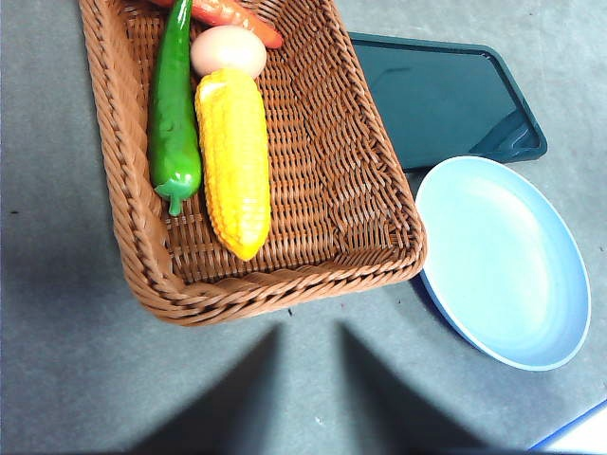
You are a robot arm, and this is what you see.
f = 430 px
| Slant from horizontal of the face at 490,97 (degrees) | 0 |
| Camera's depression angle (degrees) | 56 |
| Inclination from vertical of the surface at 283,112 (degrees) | 89 |
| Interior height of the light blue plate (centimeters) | 2.7 |
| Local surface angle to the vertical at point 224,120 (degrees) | 61 |
